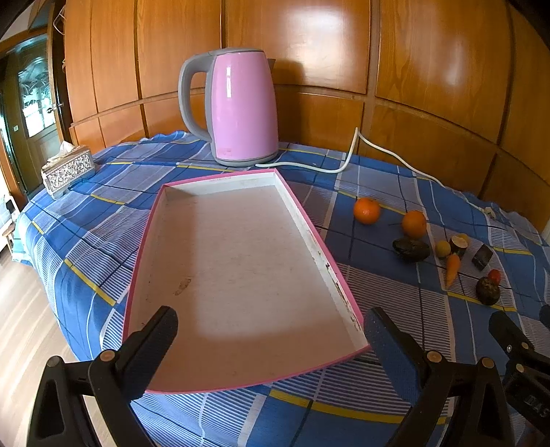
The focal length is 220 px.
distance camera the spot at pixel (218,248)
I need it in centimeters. 24.9 cm
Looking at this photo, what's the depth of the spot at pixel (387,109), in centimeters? 43.9 cm
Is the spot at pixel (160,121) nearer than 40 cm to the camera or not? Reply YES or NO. NO
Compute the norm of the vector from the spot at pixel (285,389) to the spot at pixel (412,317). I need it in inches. 5.7 in
